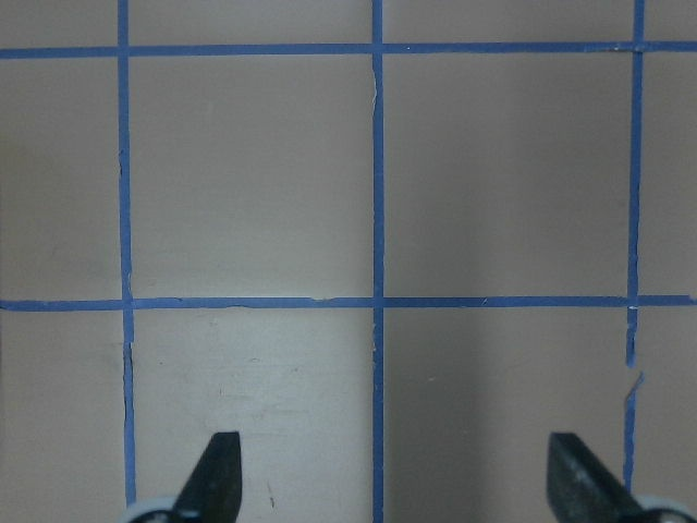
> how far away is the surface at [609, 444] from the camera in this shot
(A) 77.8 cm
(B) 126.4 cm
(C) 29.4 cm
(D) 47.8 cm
(D)
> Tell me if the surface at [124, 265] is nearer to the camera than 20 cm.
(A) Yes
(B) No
(B)
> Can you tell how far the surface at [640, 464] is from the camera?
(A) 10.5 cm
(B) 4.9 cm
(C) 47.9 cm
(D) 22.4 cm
(C)
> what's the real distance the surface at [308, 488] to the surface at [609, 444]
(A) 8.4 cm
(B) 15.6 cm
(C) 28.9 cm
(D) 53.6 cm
(C)
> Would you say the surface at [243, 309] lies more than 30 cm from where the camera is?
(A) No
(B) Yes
(B)
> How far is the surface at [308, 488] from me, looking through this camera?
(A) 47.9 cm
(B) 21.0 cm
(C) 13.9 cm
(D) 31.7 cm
(A)
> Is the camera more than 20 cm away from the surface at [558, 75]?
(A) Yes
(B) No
(A)
